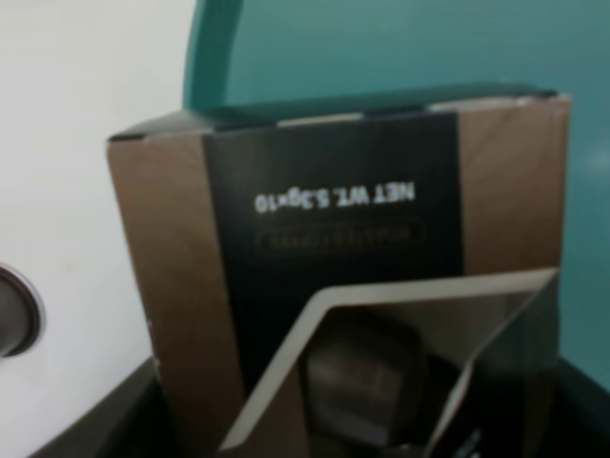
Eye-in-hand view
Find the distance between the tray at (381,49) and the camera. The tray at (381,49) lies at roughly 11.9 cm from the camera.
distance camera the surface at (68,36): The camera depth at the surface at (68,36) is 13.4 cm.
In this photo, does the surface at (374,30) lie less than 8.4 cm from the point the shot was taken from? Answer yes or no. no
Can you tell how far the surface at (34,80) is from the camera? Along the camera's viewing axis, the surface at (34,80) is 13.7 cm out.
